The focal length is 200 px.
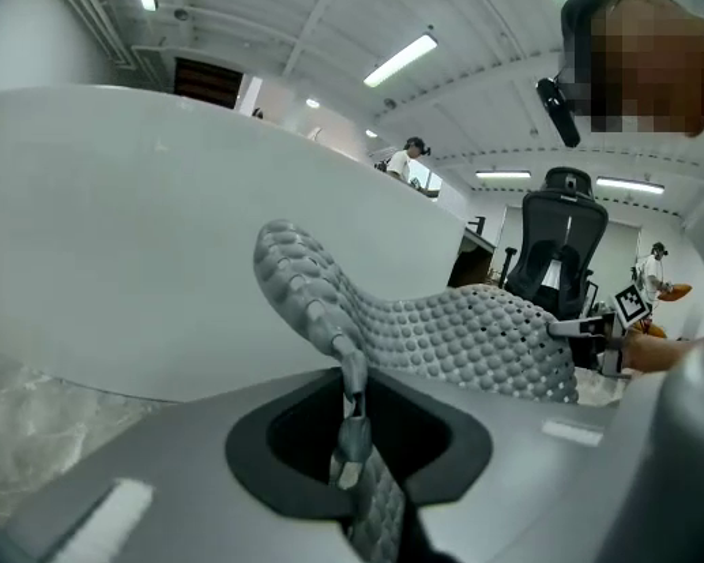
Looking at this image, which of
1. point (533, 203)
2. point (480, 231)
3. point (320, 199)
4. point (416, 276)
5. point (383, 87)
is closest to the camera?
point (320, 199)

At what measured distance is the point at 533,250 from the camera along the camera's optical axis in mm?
1024

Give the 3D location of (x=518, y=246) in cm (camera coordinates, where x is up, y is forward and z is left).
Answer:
(86.3, 436.8, -425.6)

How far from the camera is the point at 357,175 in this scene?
1.266 feet

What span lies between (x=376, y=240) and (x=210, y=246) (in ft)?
1.09

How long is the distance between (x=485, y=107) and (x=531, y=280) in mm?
2974

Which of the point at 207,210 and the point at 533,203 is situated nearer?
the point at 207,210

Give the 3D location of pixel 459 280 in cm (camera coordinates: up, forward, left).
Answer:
(0.7, 213.6, -119.8)

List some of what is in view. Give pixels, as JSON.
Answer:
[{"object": "white bathtub wall", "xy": [127, 236]}, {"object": "bath mat", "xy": [350, 401]}]

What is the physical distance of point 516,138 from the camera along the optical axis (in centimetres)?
249.8

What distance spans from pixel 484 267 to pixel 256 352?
220.1 centimetres

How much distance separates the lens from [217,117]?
0.24m

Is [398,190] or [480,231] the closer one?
[398,190]

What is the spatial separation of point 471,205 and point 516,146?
2.55 metres

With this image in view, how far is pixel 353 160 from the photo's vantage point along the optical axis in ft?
1.22

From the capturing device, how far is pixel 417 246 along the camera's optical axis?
0.53 metres

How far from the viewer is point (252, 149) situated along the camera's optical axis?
285 millimetres

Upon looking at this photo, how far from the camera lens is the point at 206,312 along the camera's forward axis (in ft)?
1.10
